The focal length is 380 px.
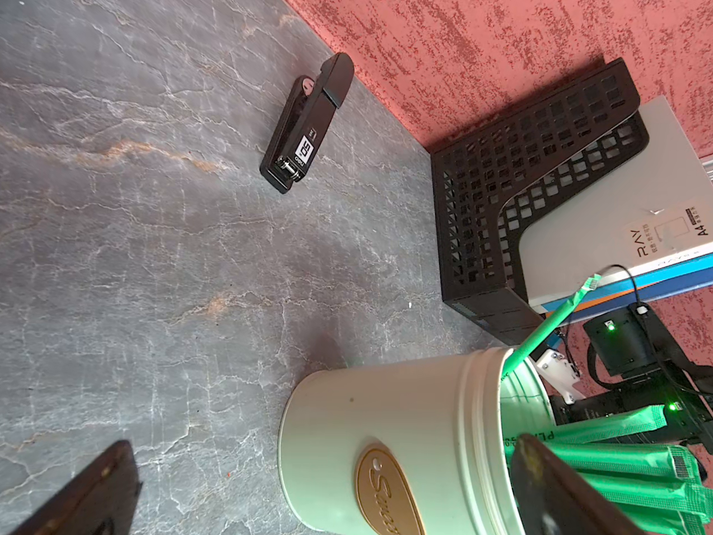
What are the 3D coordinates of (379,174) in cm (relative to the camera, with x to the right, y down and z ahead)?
(2.7, -11.5, 49.4)

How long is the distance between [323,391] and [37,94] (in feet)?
0.811

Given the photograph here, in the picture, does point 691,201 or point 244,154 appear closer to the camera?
point 244,154

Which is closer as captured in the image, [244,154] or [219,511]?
[219,511]

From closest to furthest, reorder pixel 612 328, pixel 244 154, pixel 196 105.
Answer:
pixel 196 105 → pixel 244 154 → pixel 612 328

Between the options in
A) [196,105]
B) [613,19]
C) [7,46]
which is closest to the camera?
[7,46]

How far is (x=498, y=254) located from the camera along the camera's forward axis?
527 millimetres

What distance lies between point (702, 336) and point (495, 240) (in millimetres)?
467

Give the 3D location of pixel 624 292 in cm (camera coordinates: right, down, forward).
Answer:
(34.6, 2.8, 53.0)

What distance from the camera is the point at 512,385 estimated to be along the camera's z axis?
0.910 ft

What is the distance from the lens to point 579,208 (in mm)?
562

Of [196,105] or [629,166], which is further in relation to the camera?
[629,166]

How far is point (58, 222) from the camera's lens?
18.9cm

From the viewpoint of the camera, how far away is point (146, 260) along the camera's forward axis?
0.733ft

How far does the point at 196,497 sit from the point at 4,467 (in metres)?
0.098

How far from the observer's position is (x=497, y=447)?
0.190 meters

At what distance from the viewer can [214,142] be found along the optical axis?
11.25 inches

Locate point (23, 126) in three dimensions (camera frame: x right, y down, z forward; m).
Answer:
(-0.179, -0.071, 0.183)

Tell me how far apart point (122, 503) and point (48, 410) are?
0.124 metres

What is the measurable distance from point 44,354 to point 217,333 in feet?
0.319

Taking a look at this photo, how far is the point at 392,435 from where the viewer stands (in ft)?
0.731

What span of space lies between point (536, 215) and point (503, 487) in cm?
49.1

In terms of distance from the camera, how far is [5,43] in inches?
7.20
